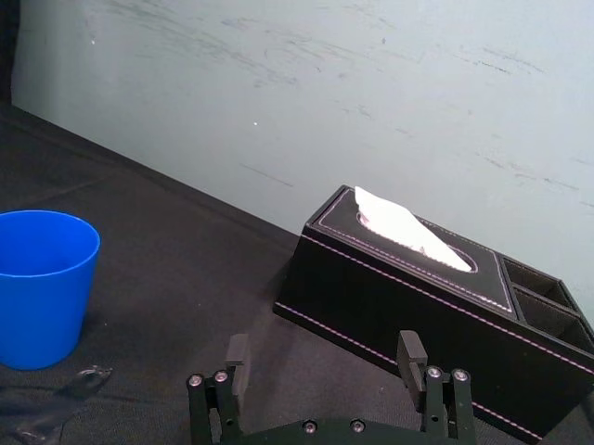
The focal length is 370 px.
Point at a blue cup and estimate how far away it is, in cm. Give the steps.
Location: (48, 247)
Opposite edges: (50, 211), (50, 364)
Size in pixels = 364 - 211 = 153 px
Real size: about 9.5 cm
Depth = focal length * real size / size in pixels = 370 * 9.5 / 153 = 23.0 cm
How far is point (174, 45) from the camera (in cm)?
70.2
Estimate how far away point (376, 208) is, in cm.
32.7
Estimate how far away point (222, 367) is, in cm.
26.5
